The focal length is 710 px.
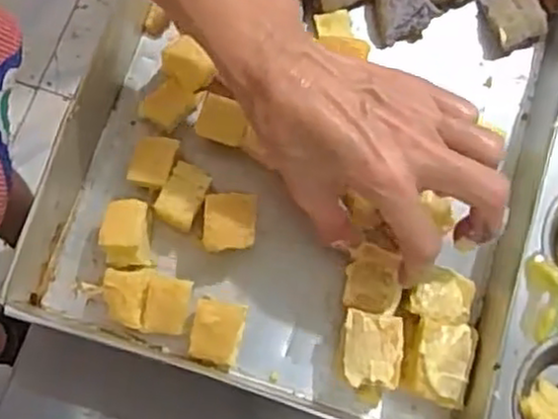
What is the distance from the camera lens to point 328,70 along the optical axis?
318mm

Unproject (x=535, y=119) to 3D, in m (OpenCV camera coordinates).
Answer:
(0.144, -0.052, 0.394)

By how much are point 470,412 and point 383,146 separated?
141mm

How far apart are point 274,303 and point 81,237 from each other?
0.365 feet

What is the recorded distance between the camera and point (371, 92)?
32.0 centimetres

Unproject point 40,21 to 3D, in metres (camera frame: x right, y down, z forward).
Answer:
(-0.415, -0.331, 1.216)

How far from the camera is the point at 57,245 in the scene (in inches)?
15.27

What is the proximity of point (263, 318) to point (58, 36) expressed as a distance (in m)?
0.976

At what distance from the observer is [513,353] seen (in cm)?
36.0

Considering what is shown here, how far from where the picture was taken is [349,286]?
366 mm

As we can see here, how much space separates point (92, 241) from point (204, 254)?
0.062m

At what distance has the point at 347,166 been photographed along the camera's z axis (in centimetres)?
31.2

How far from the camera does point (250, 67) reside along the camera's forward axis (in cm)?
31.0

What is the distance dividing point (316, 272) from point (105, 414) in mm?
133

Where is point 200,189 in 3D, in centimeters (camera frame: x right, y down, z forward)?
(-4.1, -1.2, 37.5)

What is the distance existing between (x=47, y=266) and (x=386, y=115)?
0.199m

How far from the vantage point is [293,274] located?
1.296 feet

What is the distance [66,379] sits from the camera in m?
0.399
